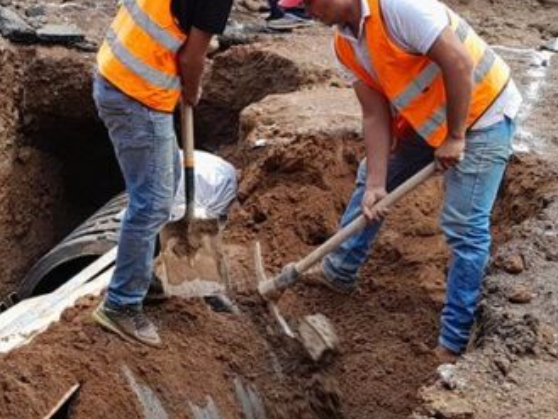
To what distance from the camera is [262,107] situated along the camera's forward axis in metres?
7.35

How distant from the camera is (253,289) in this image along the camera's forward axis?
5.69 m

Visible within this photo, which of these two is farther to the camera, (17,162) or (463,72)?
(17,162)

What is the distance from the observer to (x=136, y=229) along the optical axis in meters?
5.15

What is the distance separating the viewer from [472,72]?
494 centimetres

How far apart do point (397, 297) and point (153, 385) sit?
1415 mm

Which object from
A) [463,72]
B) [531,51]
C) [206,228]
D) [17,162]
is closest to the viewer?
[463,72]

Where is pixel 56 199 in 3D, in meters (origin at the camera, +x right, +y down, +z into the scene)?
(-1.51, -0.07, 8.30)

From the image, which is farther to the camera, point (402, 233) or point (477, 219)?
point (402, 233)

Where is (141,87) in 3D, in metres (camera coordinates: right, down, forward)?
(-0.54, -0.49, 4.88)

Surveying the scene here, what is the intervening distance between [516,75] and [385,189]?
338 cm

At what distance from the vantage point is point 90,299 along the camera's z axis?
5.60 meters

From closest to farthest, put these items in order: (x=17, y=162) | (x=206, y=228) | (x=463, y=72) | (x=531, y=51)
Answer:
(x=463, y=72) → (x=206, y=228) → (x=17, y=162) → (x=531, y=51)

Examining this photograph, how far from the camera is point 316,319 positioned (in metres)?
5.54

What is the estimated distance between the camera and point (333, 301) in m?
5.84

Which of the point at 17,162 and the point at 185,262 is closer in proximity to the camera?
the point at 185,262

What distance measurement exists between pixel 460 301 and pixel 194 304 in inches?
45.0

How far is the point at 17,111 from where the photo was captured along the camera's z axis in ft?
25.3

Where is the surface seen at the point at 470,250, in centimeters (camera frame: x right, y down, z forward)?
(76, 16, 520)

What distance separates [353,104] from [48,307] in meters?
2.48

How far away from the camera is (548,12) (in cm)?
1065

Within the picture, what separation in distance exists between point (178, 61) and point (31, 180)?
11.0ft

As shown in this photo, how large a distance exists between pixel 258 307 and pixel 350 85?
8.78ft
